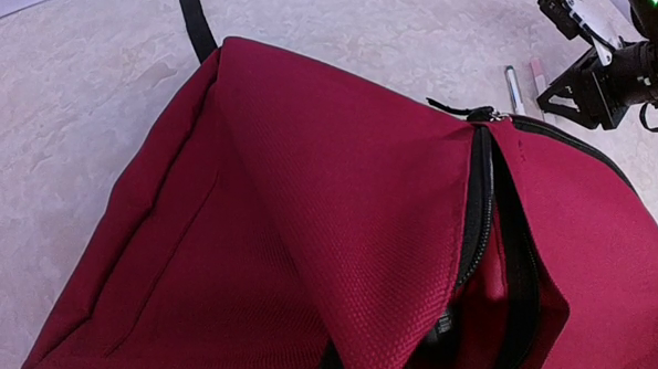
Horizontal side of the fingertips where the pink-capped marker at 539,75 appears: right
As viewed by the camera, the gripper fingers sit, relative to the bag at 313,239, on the right.
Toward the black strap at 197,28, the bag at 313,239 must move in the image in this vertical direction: up.
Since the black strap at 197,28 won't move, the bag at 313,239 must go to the left in the image to meet it.
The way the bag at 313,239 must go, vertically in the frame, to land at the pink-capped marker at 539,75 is up.
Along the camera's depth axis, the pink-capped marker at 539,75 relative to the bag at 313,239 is farther.
